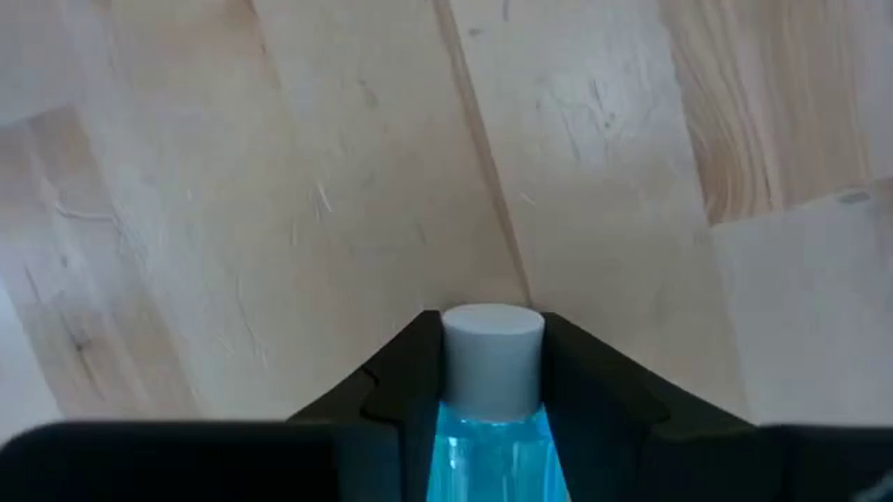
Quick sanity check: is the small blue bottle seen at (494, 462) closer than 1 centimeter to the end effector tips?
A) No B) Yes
A) No
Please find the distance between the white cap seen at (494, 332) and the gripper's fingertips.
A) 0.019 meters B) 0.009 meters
A) 0.019 meters
